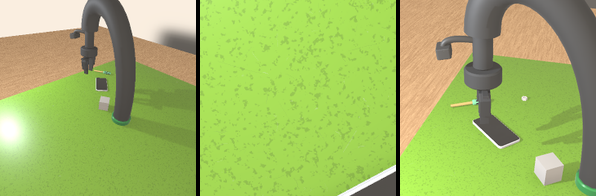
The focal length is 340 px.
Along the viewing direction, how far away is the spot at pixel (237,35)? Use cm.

It's roughly 26.7 cm from the lens.

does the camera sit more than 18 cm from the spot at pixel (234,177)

yep

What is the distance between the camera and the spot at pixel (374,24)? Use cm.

It's about 28.1 cm away.

